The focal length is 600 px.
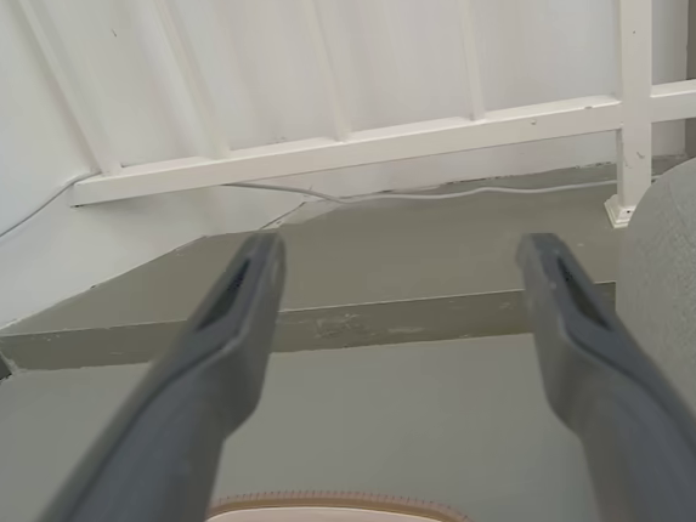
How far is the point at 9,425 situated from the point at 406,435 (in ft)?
1.975

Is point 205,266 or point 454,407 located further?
point 205,266

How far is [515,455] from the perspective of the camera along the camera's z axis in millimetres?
656

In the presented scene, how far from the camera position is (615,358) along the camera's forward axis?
0.255 ft

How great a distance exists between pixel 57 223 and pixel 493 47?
0.785 metres

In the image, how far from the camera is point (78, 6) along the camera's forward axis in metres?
0.882

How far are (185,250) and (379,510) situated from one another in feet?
2.386

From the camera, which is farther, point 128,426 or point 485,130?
point 485,130

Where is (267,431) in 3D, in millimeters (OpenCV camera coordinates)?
(-98, 212, 776)

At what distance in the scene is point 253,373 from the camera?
92mm

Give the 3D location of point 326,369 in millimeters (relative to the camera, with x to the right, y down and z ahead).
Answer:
(-28, 149, 847)

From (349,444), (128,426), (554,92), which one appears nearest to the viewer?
(128,426)

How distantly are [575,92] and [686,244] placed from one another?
0.678m

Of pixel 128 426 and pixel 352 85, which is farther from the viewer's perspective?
pixel 352 85

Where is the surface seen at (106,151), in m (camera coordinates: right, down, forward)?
(-0.378, -0.174, 0.943)

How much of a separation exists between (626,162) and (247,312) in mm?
812

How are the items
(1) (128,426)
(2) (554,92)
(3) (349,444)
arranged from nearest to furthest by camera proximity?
(1) (128,426), (3) (349,444), (2) (554,92)

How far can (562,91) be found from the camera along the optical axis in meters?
0.995

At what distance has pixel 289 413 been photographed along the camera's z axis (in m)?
0.795

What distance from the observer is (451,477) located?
2.158 feet

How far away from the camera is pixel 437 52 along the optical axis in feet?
3.282

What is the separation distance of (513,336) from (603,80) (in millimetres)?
492

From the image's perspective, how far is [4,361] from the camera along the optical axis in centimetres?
102.8
